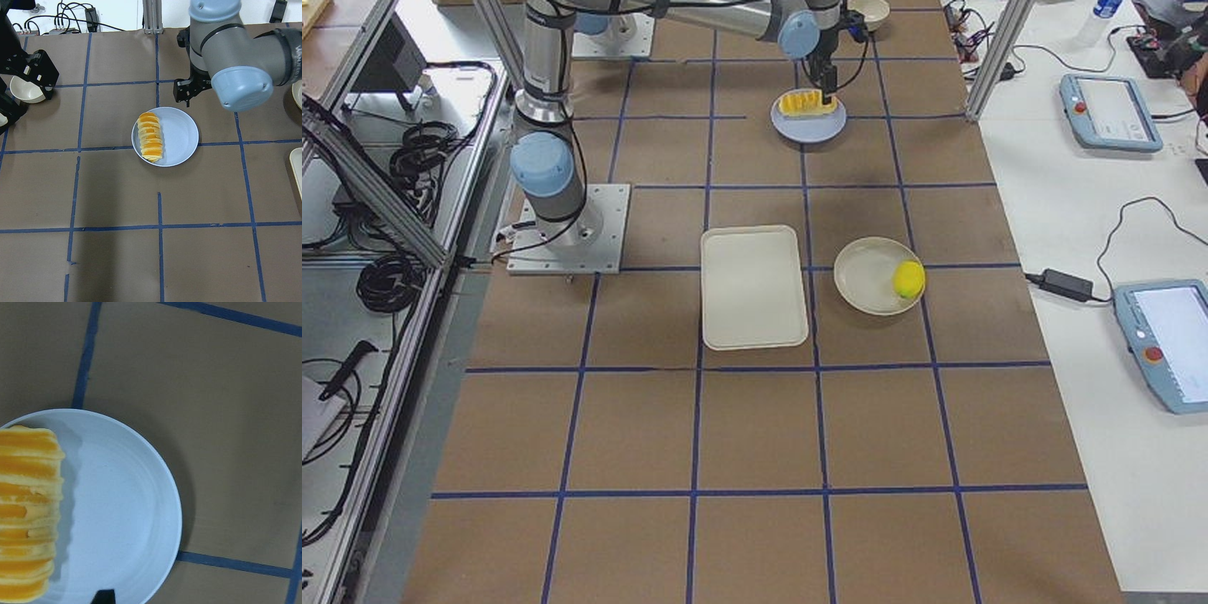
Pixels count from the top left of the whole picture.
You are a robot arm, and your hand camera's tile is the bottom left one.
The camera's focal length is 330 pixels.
[request] Left or right of the claw is the bread at <16, 513>?
[reply] Left
[request] wrist cam says up or down from the gripper axis for the bread at <16, 513>?
[reply] Up
[request] How far off is the bread at <16, 513> from whoever took this picture, in metres?
[reply] 0.267 m
